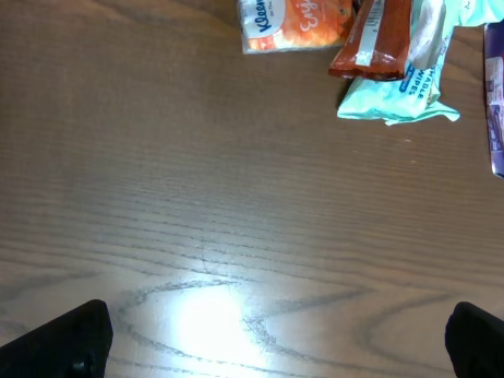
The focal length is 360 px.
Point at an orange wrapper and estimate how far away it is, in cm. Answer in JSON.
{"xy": [287, 25], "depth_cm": 22.1}
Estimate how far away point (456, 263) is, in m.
0.31
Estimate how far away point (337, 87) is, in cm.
26.6
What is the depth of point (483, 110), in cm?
28.6
